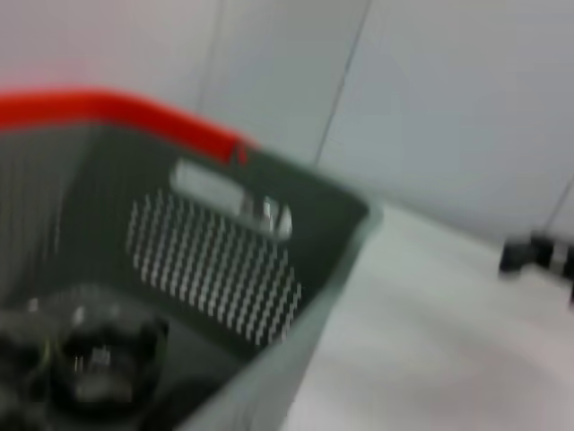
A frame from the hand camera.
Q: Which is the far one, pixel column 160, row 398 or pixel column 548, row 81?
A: Given pixel column 160, row 398 and pixel column 548, row 81, the farther one from the lens is pixel column 548, row 81.
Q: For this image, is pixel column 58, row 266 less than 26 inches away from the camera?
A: Yes.
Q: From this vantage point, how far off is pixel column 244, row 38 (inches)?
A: In camera coordinates, pixel column 244, row 38 has a depth of 24.2 inches.
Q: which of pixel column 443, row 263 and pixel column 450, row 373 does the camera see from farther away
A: In terms of distance to the camera, between pixel column 443, row 263 and pixel column 450, row 373 the larger belongs to pixel column 443, row 263.
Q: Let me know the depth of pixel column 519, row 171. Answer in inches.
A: The camera sees pixel column 519, row 171 at a depth of 34.1 inches.
